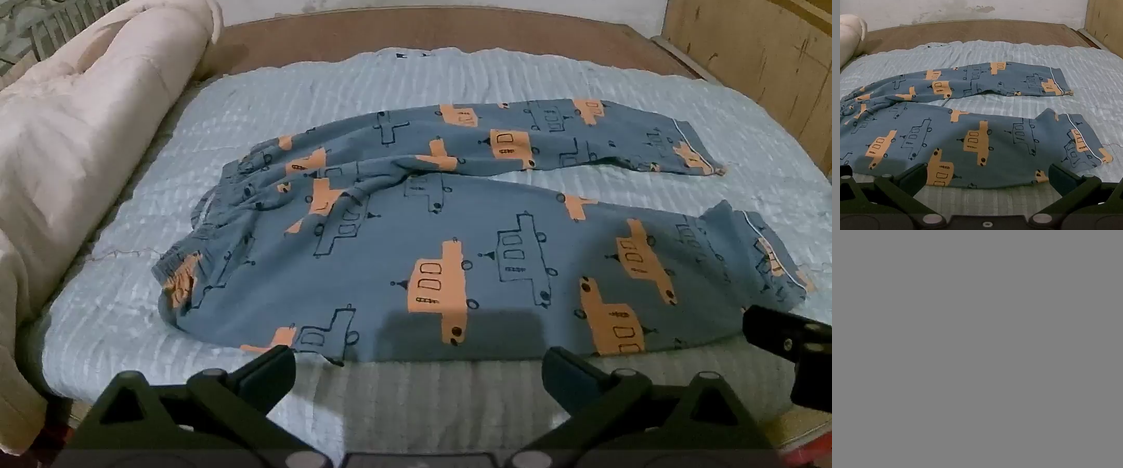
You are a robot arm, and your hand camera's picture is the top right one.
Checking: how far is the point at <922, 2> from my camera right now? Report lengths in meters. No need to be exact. roughly 1.28 meters
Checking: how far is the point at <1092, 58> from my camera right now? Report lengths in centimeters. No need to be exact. roughly 56 centimeters
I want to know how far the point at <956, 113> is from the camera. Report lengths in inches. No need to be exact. roughly 15 inches
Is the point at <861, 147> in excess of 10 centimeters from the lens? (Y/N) Y
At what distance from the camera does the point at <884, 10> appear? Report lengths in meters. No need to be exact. roughly 1.33 meters
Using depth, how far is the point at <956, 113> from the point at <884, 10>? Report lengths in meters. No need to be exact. roughly 1.58 meters
